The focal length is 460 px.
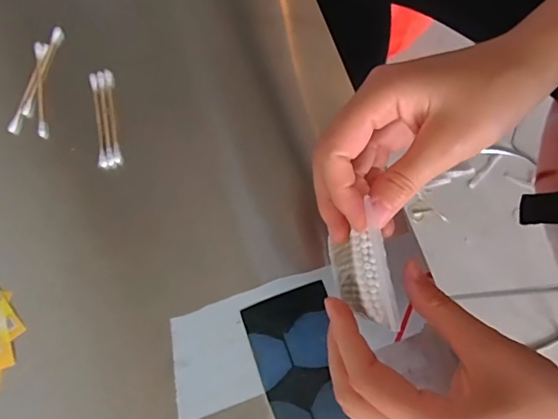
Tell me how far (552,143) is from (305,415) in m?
0.29

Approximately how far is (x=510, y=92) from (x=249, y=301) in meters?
0.20

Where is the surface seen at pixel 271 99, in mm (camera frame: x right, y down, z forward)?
(-10, -152, 643)

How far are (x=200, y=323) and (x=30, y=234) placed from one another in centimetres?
32.6

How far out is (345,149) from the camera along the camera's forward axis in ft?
0.76

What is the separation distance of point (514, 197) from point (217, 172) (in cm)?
52.2

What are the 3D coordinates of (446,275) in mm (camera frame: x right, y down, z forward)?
(284, 112, 780)

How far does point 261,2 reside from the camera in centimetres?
57.4

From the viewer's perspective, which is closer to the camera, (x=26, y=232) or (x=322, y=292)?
(x=322, y=292)

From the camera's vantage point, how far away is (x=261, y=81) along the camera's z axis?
24.92 inches

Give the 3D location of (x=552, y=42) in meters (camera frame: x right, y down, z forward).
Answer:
(0.129, -0.079, 0.216)

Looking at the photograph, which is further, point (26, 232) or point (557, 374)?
point (26, 232)

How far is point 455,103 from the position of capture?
21.8 cm

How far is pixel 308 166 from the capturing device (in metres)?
0.65

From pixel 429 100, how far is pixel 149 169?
0.46 m

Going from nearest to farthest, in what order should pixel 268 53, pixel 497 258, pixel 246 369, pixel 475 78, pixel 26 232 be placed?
pixel 475 78
pixel 246 369
pixel 26 232
pixel 268 53
pixel 497 258

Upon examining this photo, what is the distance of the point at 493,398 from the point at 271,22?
0.51m

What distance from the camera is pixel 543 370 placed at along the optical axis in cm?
22.2

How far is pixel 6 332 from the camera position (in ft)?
1.03

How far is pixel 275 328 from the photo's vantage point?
0.32m

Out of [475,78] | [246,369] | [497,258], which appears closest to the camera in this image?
[475,78]

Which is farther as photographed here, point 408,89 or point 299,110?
point 299,110

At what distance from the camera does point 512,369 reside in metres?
0.22
